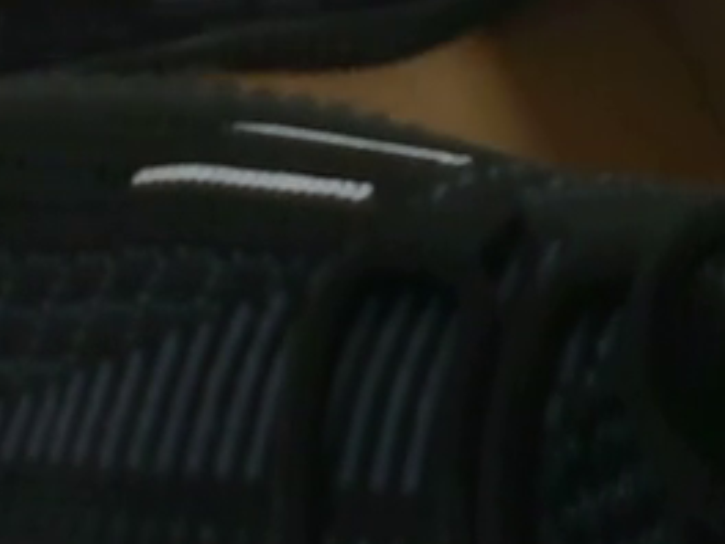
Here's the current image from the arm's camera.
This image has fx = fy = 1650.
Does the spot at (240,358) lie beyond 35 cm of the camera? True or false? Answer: false
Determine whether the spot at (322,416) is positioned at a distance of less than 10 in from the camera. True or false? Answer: true
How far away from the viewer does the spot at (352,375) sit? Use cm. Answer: I'd estimate 14.5 cm.
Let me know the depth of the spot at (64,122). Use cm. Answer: The spot at (64,122) sits about 17.0 cm away.
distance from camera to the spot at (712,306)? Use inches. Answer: It's roughly 5.4 in from the lens.
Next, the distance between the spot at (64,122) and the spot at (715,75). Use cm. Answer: Somewhere around 35.1 cm.
